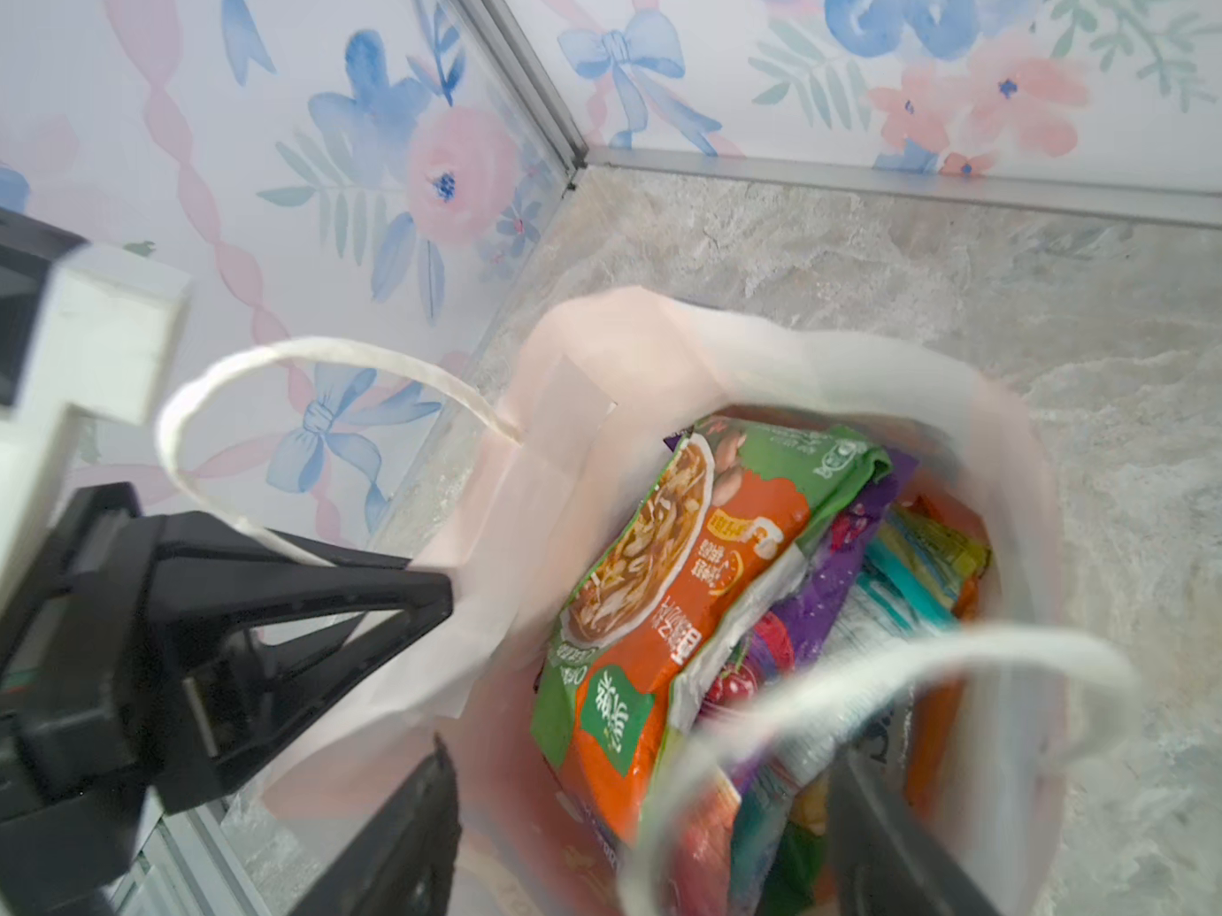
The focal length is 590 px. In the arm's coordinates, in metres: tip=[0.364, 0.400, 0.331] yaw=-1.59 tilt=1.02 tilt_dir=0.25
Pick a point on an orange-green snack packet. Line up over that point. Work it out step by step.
Orange-green snack packet: at (756, 484)
Where the gripper would land: (785, 786)
Gap right in the picture ≈ 0.007 m (measured parallel to the ground, though from here the point appears left of the landing spot)
Gap up in the picture ≈ 0.081 m
Picture right, in the arm's axes = (cos(yaw), sin(yaw)) = (cos(-1.59), sin(-1.59)) = (-0.019, -1.000)
Picture up, in the arm's axes = (-sin(yaw), cos(yaw)) = (1.000, -0.019)
Move = gap right · picture right + gap up · picture up = 0.007 · (-0.019, -1.000) + 0.081 · (1.000, -0.019) = (0.081, -0.009) m
New position = tip + move = (0.364, 0.400) + (0.081, -0.009) = (0.445, 0.391) m
Length of the move = √(0.081² + (-0.009)²) = 0.081 m
Lined up before moving (within 0.02 m)? 0.081 ≥ 0.02, so no
